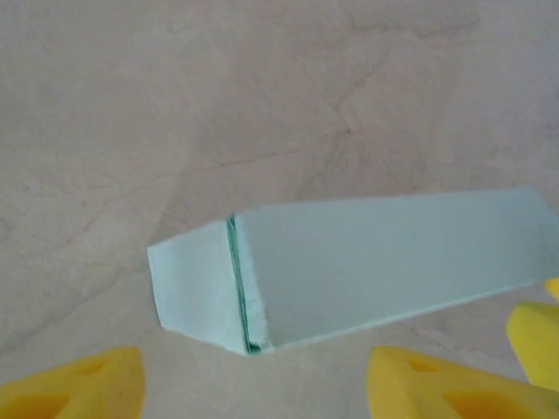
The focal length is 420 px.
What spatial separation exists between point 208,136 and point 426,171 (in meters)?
0.169

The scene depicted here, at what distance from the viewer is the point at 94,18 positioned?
20.8 cm

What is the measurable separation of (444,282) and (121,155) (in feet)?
0.514

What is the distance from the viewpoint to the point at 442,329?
29.2cm

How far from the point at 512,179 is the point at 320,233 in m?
0.302

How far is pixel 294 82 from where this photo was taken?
0.871ft

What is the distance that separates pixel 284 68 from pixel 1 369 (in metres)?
0.220

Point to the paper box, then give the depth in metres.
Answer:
[384,263], 0.133 metres

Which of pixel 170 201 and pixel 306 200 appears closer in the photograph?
pixel 170 201

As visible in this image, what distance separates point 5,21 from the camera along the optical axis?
0.186m

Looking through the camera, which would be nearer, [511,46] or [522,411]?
[522,411]

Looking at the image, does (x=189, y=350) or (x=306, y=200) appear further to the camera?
(x=306, y=200)

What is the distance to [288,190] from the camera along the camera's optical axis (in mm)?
249

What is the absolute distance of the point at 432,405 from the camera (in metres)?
0.066

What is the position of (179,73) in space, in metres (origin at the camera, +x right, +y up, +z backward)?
(-0.055, 0.076, -0.227)

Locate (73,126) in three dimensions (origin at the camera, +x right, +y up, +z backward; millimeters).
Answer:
(-100, 41, -194)

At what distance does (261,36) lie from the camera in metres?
0.258

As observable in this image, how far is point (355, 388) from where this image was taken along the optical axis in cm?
24.9
